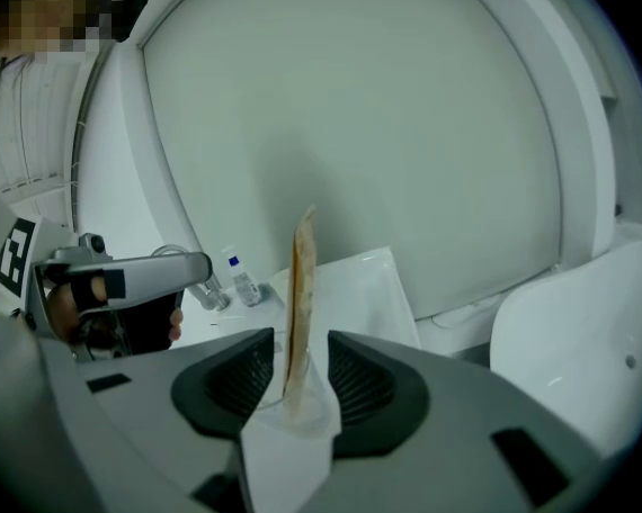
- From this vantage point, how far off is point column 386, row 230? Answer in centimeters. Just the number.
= 47.9
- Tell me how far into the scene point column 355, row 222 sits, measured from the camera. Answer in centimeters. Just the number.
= 48.9
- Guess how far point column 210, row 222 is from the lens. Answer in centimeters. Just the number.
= 60.1
